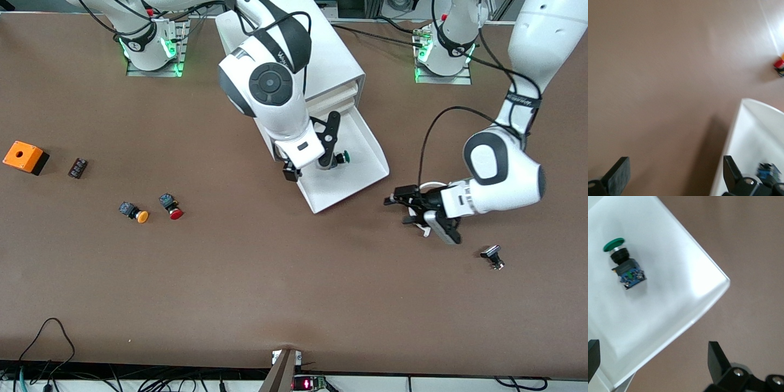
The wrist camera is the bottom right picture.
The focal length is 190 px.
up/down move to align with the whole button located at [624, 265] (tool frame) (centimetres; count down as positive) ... -6.4
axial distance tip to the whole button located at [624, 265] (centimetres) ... 13.2
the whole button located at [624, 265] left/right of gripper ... left
